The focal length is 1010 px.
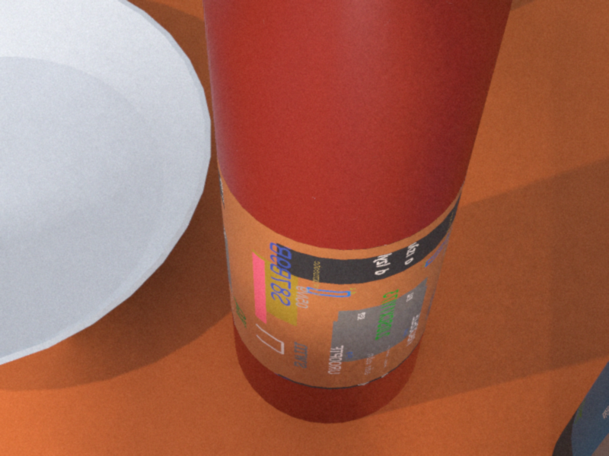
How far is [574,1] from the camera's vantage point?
0.602 metres

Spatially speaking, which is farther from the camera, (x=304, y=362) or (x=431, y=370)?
(x=431, y=370)

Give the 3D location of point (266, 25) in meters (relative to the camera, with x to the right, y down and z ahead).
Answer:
(-0.010, -0.052, 0.259)

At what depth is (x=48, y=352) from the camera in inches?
18.69

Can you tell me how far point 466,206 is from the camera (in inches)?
20.58

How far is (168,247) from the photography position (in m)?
0.454

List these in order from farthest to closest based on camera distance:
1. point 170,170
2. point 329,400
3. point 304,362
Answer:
point 170,170 > point 329,400 > point 304,362

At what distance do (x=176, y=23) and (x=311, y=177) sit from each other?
0.319m

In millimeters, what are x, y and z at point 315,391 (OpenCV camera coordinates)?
(5, 69, 428)

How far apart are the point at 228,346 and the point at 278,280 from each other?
0.427 ft

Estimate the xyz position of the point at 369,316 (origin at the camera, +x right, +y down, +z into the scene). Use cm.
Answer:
(2.4, 3.3, 37.0)

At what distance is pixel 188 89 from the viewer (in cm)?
50.9

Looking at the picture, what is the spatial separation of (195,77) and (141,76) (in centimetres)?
4.6

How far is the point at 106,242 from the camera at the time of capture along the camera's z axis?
50.2 cm

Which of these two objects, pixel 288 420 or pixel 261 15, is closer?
pixel 261 15

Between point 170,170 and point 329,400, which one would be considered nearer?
point 329,400

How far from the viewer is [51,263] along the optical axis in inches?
19.51

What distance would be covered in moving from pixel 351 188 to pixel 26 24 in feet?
1.068

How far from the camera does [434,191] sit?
0.314m

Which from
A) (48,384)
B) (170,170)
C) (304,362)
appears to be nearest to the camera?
(304,362)

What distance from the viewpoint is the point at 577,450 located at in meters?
0.405

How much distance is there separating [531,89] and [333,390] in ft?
0.766

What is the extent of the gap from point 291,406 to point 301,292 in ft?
0.361
